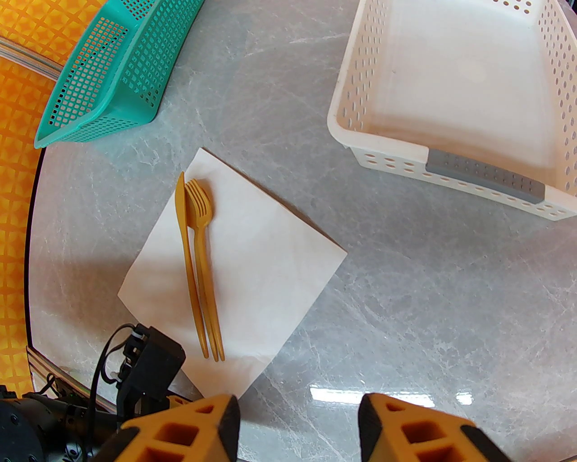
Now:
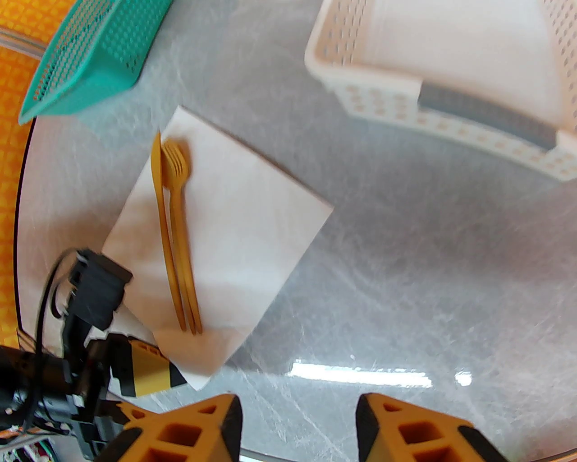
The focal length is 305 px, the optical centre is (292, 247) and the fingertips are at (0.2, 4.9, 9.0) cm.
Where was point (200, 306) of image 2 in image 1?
[223, 336]
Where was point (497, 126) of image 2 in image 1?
[493, 184]
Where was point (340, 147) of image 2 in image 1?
[353, 195]
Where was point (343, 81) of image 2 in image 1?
[361, 149]
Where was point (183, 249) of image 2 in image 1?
[207, 285]
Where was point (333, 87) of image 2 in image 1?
[349, 146]
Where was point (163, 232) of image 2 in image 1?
[188, 268]
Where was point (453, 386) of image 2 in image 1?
[452, 405]
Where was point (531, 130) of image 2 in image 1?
[522, 187]
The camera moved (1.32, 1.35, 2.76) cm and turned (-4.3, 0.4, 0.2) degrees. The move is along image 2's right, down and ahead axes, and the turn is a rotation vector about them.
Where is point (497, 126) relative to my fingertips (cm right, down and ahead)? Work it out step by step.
Match in image 1: (493, 184)
Lens distortion: too large to triangulate
Estimated depth ~ 11.6 cm
Right of the camera ~ 10.4 cm
Down from the camera ~ -6.2 cm
Offset = (right, down, depth) - fingertips = (10.4, -6.2, 11.6) - (0.2, 4.9, 9.0) = (10.2, -11.1, 2.6) cm
Would the fingertips close on that exact spot? no
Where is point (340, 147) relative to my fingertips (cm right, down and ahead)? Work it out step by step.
Match in image 1: (353, 195)
Lens distortion: too large to triangulate
Estimated depth ~ 21.9 cm
Right of the camera ~ 3.6 cm
Down from the camera ~ -7.6 cm
Offset = (right, down, depth) - fingertips = (3.6, -7.6, 21.9) - (0.2, 4.9, 9.0) = (3.4, -12.5, 12.9) cm
Would the fingertips close on that exact spot? no
